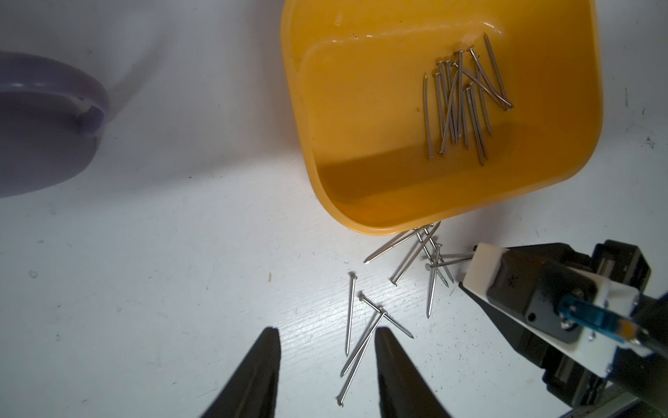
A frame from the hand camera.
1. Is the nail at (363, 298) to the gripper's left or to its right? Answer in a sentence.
For alignment with the nail at (363, 298), the direction of travel is right.
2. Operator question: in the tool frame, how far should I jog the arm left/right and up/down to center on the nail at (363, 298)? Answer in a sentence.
It's 3.1 cm right and 8.6 cm down in the gripper's frame.
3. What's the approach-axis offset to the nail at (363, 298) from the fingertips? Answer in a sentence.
The axial distance from the jaws to the nail at (363, 298) is 9.8 cm.
